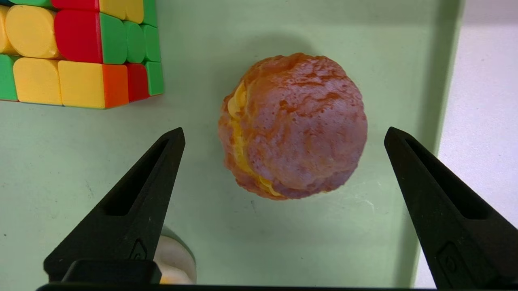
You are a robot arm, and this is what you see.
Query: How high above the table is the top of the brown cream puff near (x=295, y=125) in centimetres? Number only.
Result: 5.6
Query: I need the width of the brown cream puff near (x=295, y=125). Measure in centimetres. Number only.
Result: 6.8
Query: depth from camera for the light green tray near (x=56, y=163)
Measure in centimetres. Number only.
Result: 17.5
